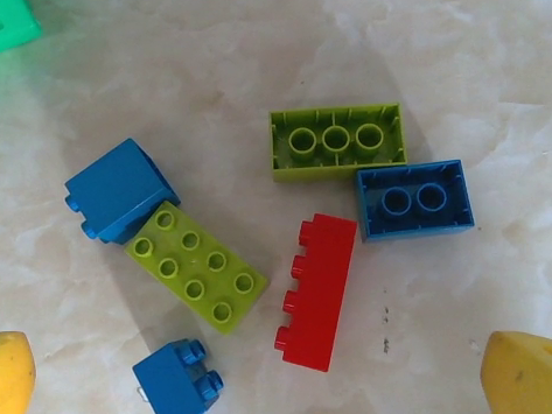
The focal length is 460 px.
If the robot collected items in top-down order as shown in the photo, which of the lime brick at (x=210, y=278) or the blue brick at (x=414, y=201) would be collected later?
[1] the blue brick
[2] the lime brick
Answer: [2] the lime brick
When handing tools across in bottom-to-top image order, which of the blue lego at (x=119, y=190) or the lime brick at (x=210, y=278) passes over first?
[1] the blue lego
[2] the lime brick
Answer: [2] the lime brick
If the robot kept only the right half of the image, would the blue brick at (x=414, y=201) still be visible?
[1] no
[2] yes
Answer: [2] yes
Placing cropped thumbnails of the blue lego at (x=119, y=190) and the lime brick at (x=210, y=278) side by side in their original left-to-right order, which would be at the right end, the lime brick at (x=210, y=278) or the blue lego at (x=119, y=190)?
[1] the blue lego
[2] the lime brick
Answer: [2] the lime brick
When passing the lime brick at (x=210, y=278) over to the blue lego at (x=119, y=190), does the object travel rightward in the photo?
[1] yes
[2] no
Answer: [2] no
